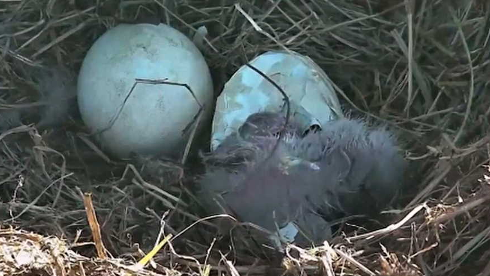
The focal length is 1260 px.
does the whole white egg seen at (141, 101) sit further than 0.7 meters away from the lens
No.

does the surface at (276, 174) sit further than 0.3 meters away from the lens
Yes.

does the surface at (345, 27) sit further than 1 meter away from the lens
No.

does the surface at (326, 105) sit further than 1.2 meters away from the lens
No.

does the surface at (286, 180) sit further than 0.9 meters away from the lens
No.

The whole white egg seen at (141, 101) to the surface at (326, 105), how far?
~3.0 inches.

